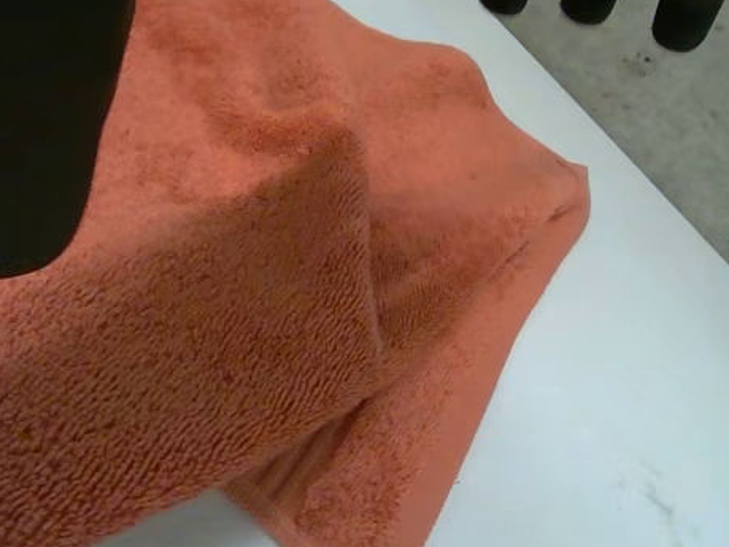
Tell me how far into the scene pixel (x=644, y=492) sits, measured from the camera. Report lengths in inches. roughly 11.8 inches
Tell me how far into the scene pixel (x=672, y=546) sits, measured from the camera. Report lengths in inches. roughly 11.4 inches
Tell me how far into the scene pixel (x=555, y=463) sits, measured from the camera. Report lengths in inches. roughly 10.9 inches
